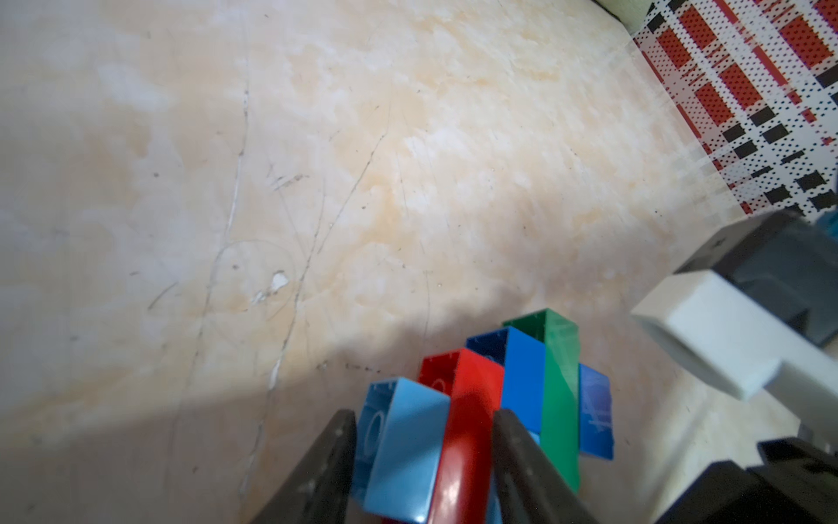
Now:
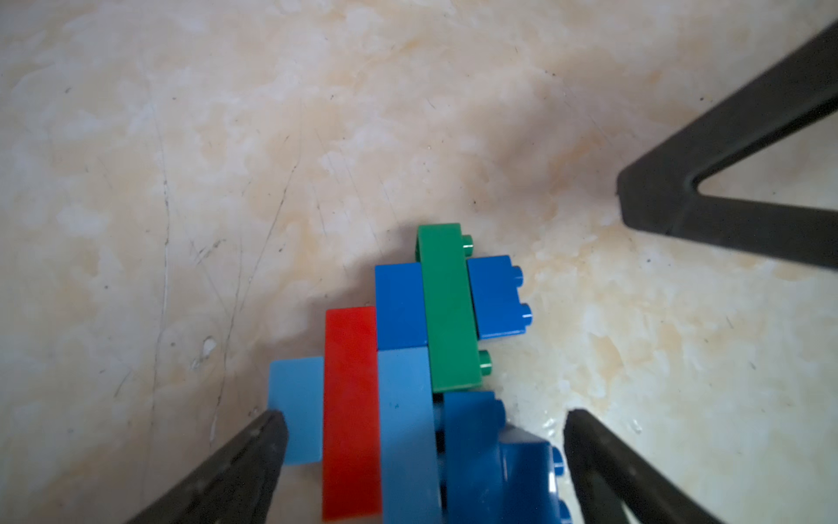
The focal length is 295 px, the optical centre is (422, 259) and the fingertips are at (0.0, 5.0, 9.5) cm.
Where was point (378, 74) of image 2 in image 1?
[456, 91]
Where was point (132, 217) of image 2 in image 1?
[201, 110]
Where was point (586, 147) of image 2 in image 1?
[595, 216]
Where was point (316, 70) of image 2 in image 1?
[406, 61]
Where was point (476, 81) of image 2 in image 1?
[527, 133]
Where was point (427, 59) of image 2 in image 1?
[493, 98]
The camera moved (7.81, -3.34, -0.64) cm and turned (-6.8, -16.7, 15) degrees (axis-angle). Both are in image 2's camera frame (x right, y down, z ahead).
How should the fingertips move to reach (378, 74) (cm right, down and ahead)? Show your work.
Match in image 1: (456, 91)
Lens distortion: small
Corrected for the turn = (456, 91) rotated by (6.8, 16.7, -15) degrees = (496, 13)
Shift in x = 496 - 378 = 118 px
Pixels from centre = 496 - 422 = 74 px
Depth = (focal length · move right - pixels from centre · move ahead) / shift = (295 · 7.81 - 74 · (-0.64)) / 118 = (2303.95 - (-47.36)) / 118 = 2351.31 / 118 = 19.9 cm
Right of the camera ≈ -3.0 cm
Down from the camera ≈ -11.7 cm
Offset = (right, down, depth) - fingertips = (-3.0, -11.7, 19.9) - (0.0, 5.0, 9.5) = (-3.0, -16.7, 10.4) cm
Between the fingers? no
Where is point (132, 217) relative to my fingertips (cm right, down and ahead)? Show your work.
Match in image 1: (201, 110)
Lens distortion: small
Corrected for the turn = (201, 110) rotated by (6.8, 16.7, -15) degrees = (276, 140)
Shift in x = 276 - 132 = 144 px
Pixels from centre = 276 - 422 = -146 px
Depth = (focal length · move right - pixels from centre · move ahead) / shift = (295 · 7.81 - (-146) · (-0.64)) / 144 = (2303.95 - 93.44) / 144 = 2210.51 / 144 = 15.4 cm
Right of the camera ≈ -15.3 cm
Down from the camera ≈ -2.1 cm
Offset = (right, down, depth) - fingertips = (-15.3, -2.1, 15.4) - (0.0, 5.0, 9.5) = (-15.3, -7.1, 5.9) cm
Between the fingers? no
